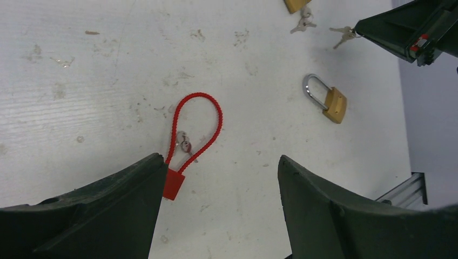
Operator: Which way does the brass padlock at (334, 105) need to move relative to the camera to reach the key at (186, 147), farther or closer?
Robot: closer
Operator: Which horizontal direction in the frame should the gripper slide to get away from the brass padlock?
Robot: left
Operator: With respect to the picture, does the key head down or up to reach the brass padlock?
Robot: up
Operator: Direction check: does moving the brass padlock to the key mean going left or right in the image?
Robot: left
